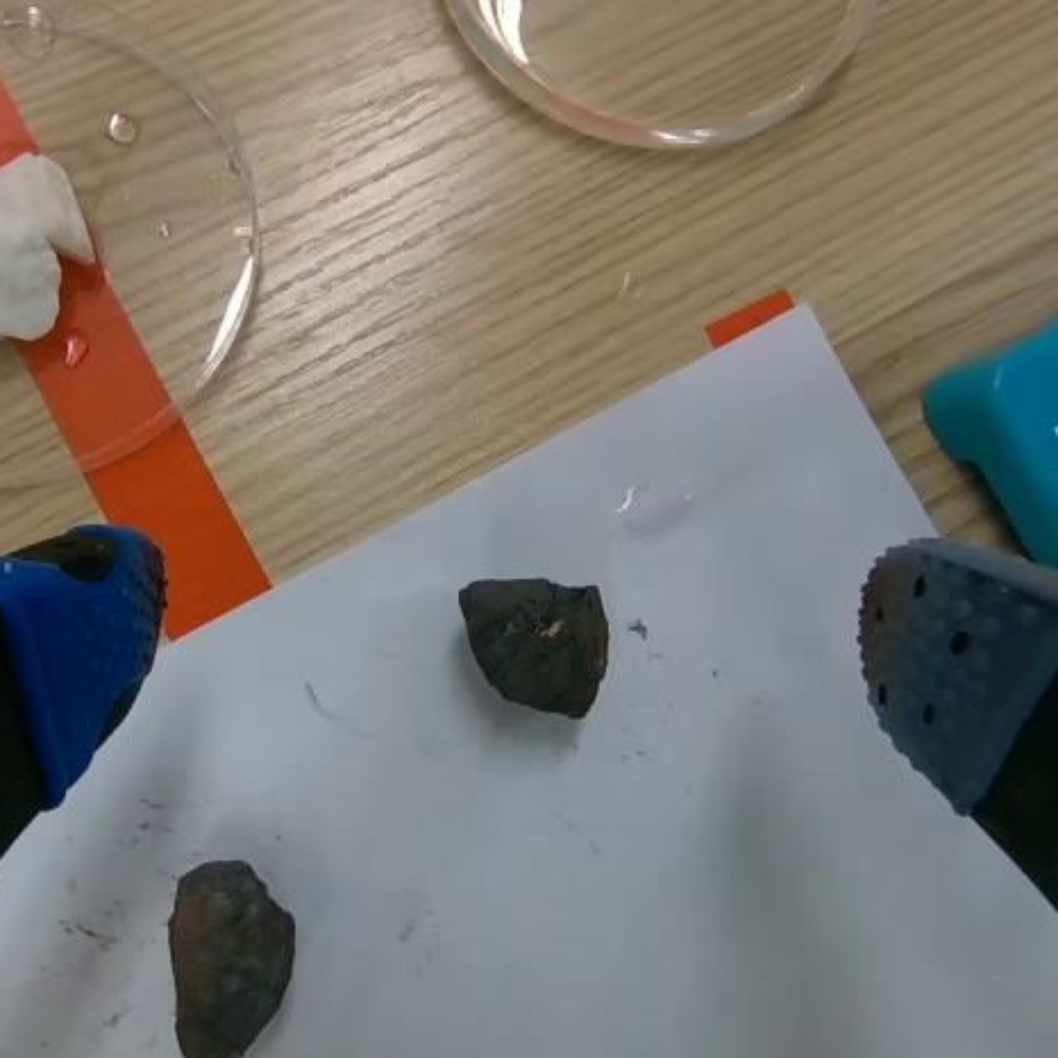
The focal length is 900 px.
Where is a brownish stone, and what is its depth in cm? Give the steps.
Location: (230, 959)
Edge pixels: (171, 966), (291, 966)
Apparent size = 291 - 171 = 120 px
Physical size: about 1.9 cm
Depth = focal length * physical size / apparent size = 900 * 1.9 / 120 = 14.2 cm
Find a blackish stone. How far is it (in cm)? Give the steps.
Location: (539, 643)
Edge pixels: (533, 580), (533, 707)
Apparent size = 707 - 580 = 127 px
Physical size: about 2.1 cm
Depth = focal length * physical size / apparent size = 900 * 2.1 / 127 = 14.9 cm
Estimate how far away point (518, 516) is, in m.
0.164
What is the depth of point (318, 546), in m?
0.161
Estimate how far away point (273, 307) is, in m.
0.167
